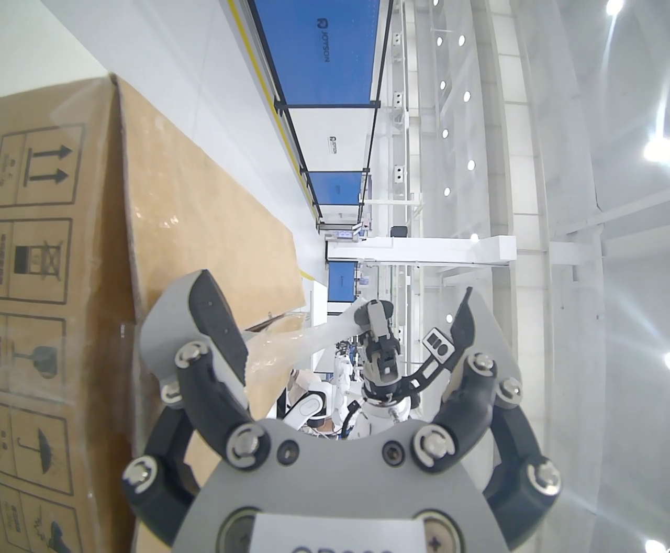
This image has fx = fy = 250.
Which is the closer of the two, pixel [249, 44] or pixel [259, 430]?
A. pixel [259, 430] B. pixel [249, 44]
A

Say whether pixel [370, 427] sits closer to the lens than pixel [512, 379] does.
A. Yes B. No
B

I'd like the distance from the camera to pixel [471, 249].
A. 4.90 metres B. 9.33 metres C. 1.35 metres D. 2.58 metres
A

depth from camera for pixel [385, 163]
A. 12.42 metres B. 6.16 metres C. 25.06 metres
B

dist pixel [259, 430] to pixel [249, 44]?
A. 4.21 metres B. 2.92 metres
B

